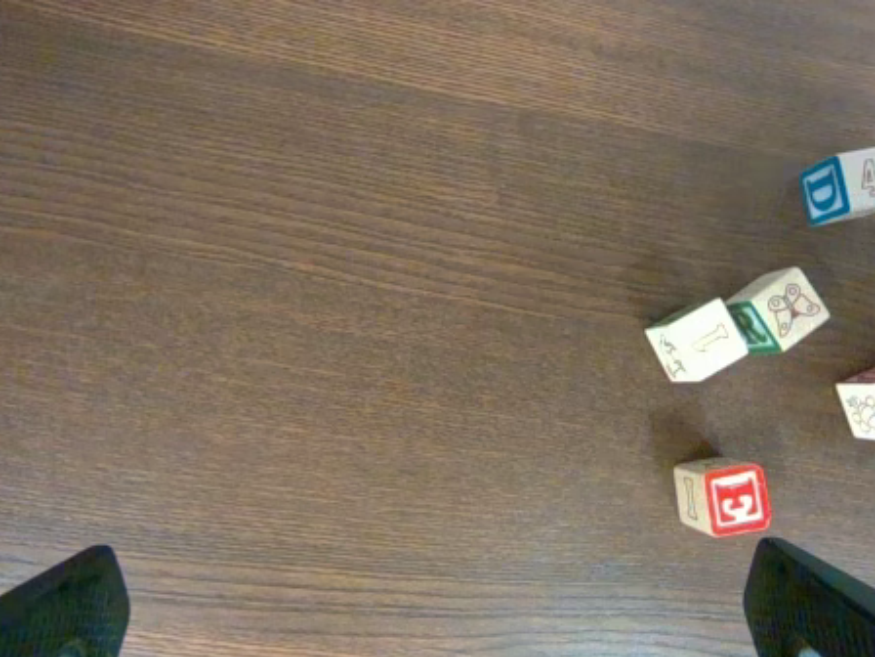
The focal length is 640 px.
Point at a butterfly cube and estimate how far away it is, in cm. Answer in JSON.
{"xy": [850, 184], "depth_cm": 30.9}
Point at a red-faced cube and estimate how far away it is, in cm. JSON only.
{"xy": [719, 485], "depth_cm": 29.5}
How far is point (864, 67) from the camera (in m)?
0.347
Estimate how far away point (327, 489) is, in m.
0.307
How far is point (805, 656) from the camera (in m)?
0.082
